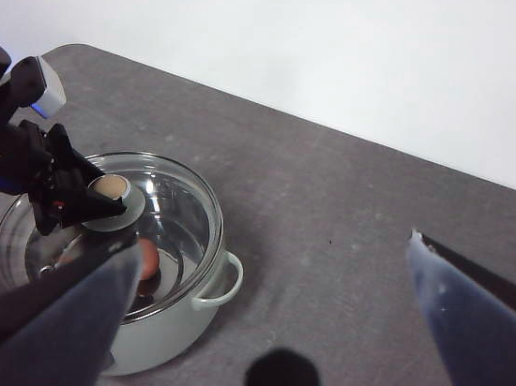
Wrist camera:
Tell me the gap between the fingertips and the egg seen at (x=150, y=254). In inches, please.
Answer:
Close to 16.0 in.
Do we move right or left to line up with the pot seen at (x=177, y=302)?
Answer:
Confirmed: left.
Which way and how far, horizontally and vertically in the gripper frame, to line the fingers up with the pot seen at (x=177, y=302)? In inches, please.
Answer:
It's 3.9 in left and 8.8 in down.
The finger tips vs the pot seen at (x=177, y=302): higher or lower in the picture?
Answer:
The finger tips are higher in the picture.
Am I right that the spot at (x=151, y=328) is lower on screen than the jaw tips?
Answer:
Yes.
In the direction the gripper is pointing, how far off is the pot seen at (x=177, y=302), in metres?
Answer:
Looks like 0.239 m.
